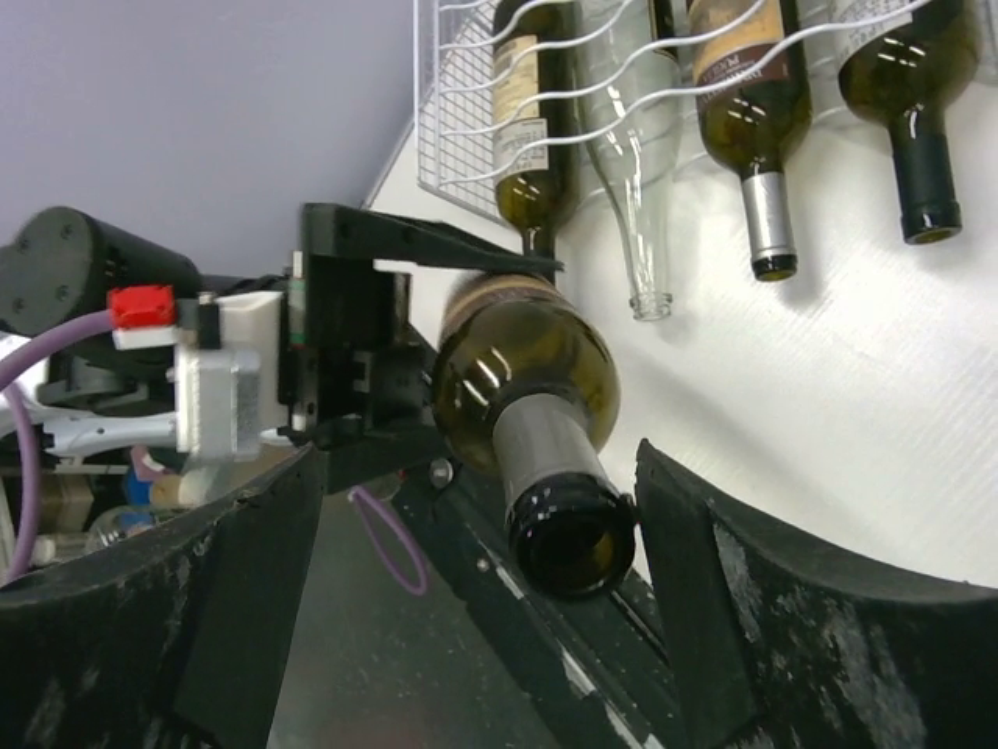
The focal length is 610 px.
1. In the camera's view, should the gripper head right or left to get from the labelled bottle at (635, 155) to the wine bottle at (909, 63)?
Right
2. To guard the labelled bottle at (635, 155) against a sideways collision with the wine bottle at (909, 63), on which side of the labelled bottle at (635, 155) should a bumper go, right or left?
Right
